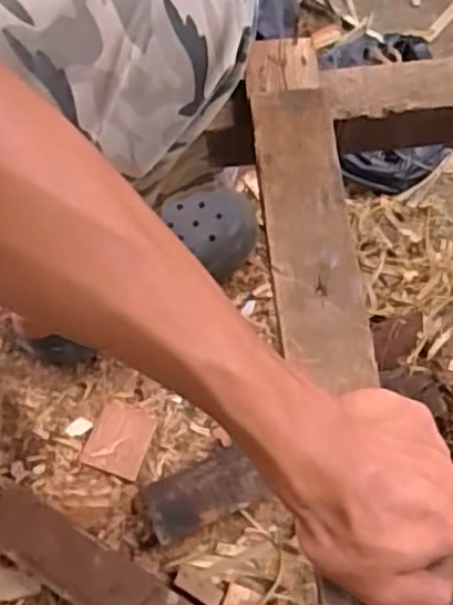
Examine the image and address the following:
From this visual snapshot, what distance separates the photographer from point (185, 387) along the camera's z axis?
0.330 m

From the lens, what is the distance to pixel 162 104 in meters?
0.427

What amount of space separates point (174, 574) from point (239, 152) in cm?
42.7

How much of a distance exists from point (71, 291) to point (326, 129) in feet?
0.746

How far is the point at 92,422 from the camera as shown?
2.630ft

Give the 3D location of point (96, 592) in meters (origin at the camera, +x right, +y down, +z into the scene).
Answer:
(-0.114, 0.260, 0.698)

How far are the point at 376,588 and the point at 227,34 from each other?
0.979 ft

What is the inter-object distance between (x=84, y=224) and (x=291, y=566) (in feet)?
1.796

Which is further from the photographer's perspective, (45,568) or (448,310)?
(448,310)

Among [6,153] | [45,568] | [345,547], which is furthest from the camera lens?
[45,568]

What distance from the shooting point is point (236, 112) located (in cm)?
49.8

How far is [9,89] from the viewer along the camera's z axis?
11.39 inches

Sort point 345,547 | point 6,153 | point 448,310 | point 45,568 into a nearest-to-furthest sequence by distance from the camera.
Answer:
point 6,153, point 345,547, point 45,568, point 448,310

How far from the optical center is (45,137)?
0.288 metres

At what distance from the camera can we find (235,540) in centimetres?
75.4

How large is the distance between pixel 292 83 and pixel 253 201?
1.198ft

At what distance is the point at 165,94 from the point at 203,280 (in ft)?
0.466

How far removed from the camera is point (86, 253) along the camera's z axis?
298 millimetres

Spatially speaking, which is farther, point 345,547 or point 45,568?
point 45,568

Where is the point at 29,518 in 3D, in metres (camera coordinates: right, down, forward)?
(-0.181, 0.200, 0.729)

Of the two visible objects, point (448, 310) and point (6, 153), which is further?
point (448, 310)

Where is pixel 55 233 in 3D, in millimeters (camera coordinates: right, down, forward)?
(-64, -27, 293)

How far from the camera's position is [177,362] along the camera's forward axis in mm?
319
